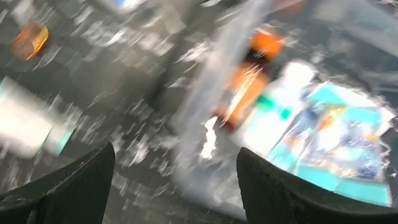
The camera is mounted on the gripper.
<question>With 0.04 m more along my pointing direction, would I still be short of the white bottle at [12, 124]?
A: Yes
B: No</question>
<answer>A</answer>
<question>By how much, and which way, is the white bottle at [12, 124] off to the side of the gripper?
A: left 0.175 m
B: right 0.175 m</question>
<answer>A</answer>
